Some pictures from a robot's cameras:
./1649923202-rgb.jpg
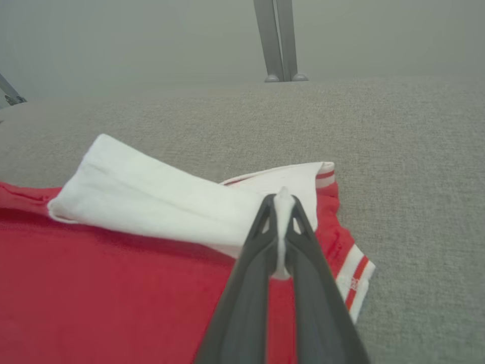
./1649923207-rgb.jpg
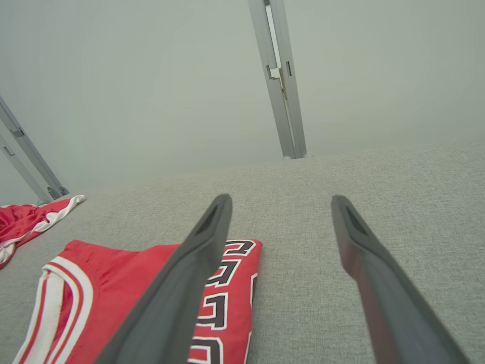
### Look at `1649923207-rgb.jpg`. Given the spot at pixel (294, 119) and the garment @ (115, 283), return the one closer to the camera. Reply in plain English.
I'd say the garment @ (115, 283).

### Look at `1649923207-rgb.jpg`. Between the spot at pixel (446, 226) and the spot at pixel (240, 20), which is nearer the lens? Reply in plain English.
The spot at pixel (446, 226), by the look of it.

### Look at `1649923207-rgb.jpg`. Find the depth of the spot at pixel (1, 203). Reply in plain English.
The depth is 35.2 inches.

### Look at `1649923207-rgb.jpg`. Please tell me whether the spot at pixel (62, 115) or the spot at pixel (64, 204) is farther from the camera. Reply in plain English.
The spot at pixel (62, 115) is further away.

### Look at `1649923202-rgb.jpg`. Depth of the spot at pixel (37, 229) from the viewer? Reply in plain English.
I'd estimate 7.9 inches.

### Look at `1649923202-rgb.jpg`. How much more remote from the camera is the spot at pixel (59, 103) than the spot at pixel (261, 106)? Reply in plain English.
By about 6.1 inches.

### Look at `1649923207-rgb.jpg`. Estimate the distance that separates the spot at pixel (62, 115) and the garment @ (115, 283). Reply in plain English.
Roughly 35.6 inches in a straight line.

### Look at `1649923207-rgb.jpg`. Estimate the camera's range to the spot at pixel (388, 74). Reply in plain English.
About 22.5 inches.

